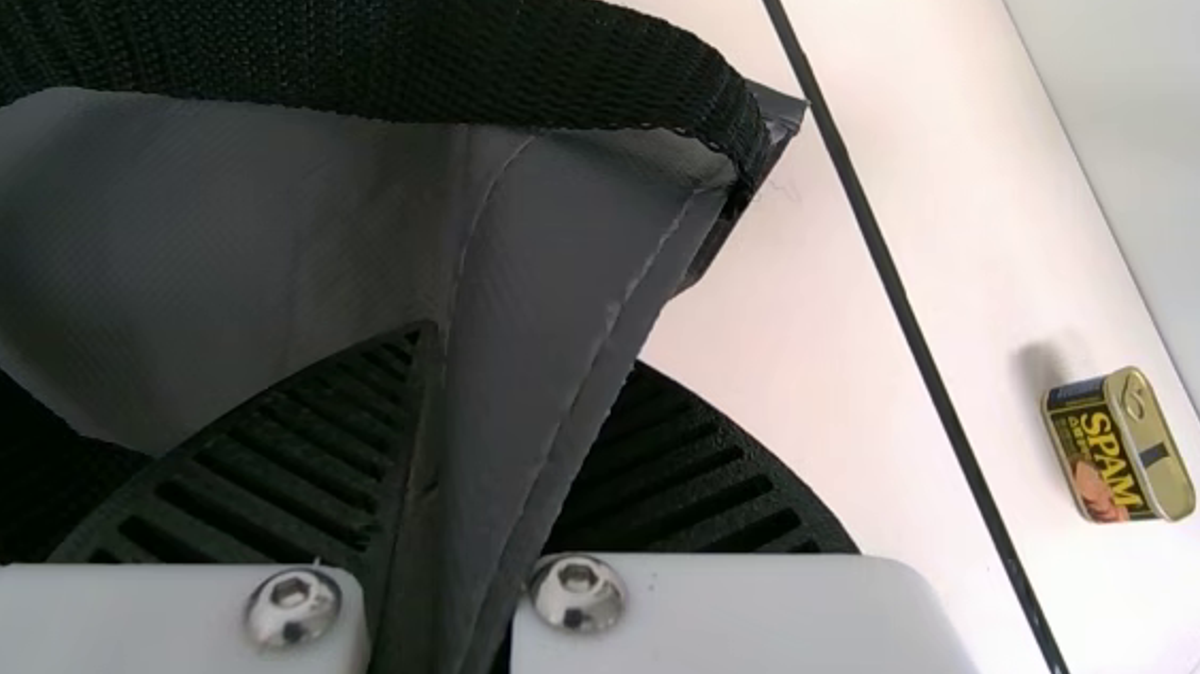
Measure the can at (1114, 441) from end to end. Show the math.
True span ≈ 9.4 cm
Opposite edges: (1090, 379), (1144, 520)
Span in the image = √((1144 - 1090)² + (520 - 379)²) = 151 px
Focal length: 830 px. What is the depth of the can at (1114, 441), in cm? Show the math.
Distance from the camera = focal length · true span / span in the image = 830 · 9.4 / 151 = 51.7 cm
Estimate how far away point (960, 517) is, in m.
0.50
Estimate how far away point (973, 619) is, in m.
0.48
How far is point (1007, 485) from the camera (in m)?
0.53
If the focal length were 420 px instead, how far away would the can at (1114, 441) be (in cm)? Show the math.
Distance from the camera = focal length · true span / span in the image = 420 · 9.4 / 151 = 26.1 cm
